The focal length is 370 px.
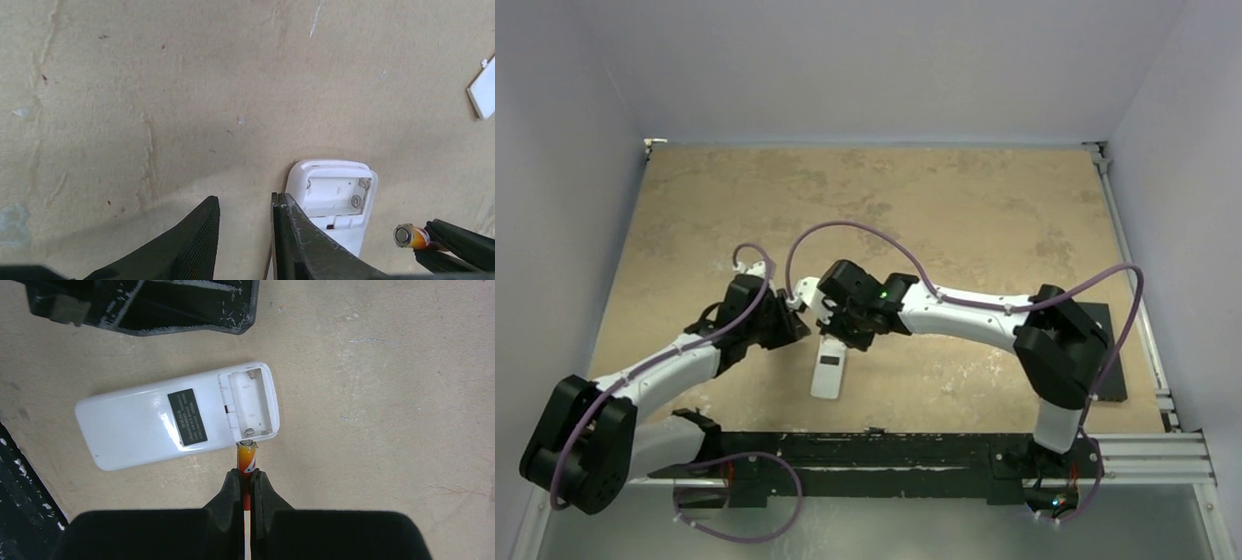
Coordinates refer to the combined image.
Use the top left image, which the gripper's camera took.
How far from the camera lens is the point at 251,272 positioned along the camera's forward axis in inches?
7.59

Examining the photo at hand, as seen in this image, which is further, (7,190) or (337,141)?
(337,141)

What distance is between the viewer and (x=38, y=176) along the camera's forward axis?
0.135 metres

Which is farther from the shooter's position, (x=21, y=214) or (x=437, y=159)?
(x=437, y=159)

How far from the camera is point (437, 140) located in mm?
242

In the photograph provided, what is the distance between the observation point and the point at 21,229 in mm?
137

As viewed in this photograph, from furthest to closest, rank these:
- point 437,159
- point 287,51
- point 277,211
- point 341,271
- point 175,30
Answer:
point 437,159 → point 287,51 → point 175,30 → point 277,211 → point 341,271

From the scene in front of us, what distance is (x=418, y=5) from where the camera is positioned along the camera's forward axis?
203 millimetres

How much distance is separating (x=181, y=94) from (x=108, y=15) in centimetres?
3.9

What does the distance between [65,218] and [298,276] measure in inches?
4.18

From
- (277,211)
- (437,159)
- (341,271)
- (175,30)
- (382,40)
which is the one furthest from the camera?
(437,159)

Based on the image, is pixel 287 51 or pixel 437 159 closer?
pixel 287 51

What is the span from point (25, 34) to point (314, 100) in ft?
0.409

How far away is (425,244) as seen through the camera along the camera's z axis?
16.8 cm

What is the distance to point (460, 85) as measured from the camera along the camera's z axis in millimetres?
240

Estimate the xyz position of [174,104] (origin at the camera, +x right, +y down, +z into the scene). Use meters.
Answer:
(-0.029, -0.015, 0.152)

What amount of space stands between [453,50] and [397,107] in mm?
59

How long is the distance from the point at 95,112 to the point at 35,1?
4.1 cm

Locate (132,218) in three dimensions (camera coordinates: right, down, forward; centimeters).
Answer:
(-4.8, 3.3, 15.5)

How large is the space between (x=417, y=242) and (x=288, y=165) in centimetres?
7.1

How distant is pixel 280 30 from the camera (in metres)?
0.166

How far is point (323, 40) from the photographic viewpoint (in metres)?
0.179

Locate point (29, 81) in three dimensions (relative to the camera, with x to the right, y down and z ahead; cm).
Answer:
(-7.3, -2.0, 12.7)
